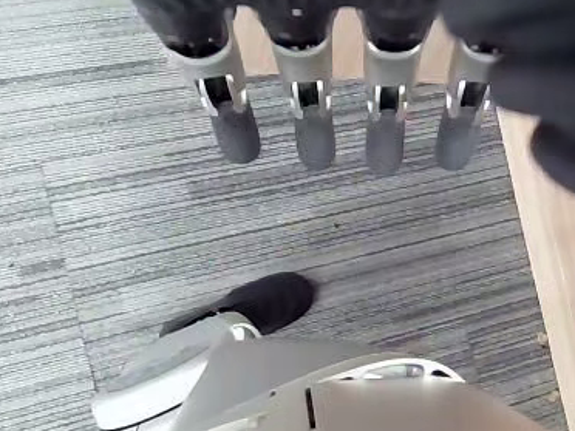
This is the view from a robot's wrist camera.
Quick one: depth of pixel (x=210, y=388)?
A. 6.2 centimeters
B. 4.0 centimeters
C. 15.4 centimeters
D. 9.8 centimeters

C

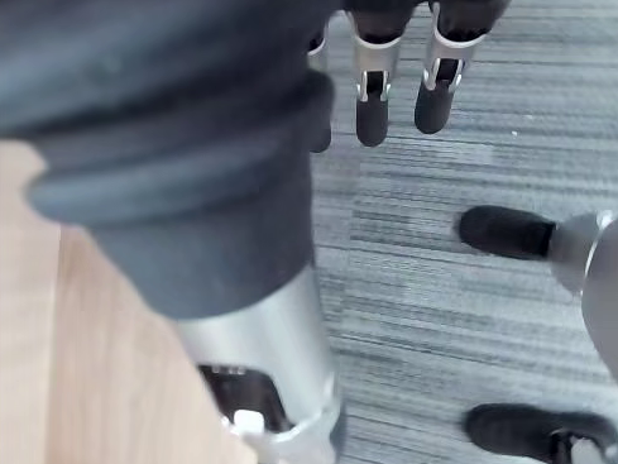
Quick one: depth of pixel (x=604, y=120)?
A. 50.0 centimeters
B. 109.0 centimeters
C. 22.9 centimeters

A

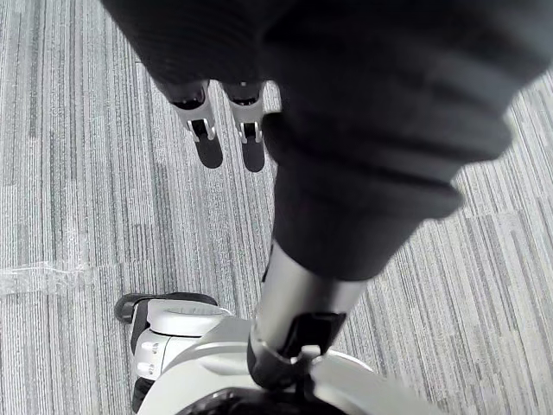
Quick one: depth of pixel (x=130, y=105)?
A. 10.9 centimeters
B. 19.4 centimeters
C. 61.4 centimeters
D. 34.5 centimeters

C

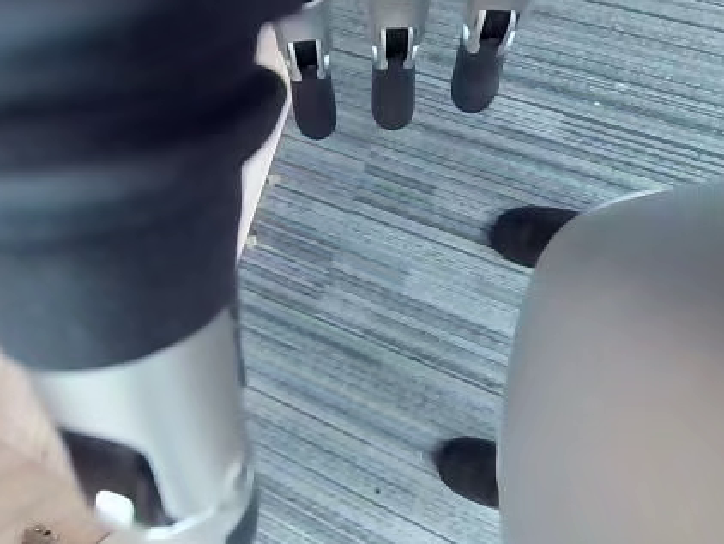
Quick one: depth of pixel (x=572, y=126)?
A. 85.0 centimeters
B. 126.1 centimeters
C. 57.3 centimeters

C

